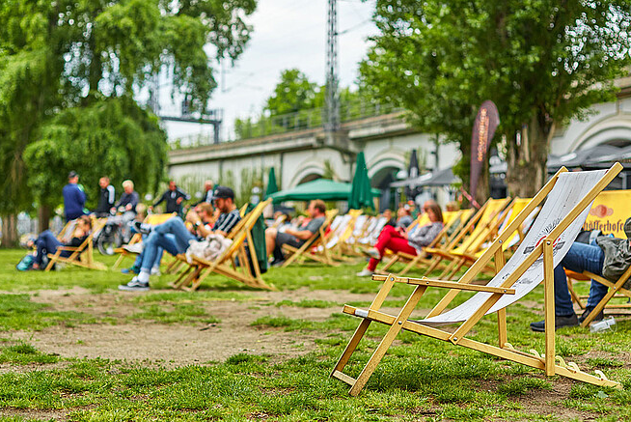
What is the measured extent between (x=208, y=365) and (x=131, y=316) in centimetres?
250

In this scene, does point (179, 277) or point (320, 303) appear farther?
point (179, 277)

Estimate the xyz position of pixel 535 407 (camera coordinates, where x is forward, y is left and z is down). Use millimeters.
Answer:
(3285, -903, 802)

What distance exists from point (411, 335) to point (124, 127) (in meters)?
17.9

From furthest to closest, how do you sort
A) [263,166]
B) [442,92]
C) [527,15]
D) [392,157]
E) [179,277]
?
[263,166] > [392,157] > [442,92] > [527,15] > [179,277]

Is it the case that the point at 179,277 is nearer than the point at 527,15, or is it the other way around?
the point at 179,277

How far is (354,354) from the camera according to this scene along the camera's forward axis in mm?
4463

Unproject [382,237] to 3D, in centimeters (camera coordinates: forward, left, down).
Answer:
(1085, -91, 35)

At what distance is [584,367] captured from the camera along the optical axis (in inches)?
157

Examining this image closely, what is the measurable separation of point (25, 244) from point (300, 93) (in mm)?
27407

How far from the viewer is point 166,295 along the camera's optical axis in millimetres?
8494

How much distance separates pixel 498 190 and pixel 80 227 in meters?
12.9

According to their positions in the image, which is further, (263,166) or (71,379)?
(263,166)

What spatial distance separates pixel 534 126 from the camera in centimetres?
1353

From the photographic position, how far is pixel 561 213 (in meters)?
3.88

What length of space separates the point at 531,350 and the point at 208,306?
12.4ft

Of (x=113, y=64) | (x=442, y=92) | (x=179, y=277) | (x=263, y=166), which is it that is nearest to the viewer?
(x=179, y=277)

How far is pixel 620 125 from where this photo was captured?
2132cm

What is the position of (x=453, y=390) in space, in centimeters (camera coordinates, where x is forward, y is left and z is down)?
(350, -60, 78)

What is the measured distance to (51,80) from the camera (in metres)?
21.7

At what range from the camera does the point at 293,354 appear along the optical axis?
15.2 ft

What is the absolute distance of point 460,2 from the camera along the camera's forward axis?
13.1 meters

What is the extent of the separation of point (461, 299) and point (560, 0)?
6985 millimetres
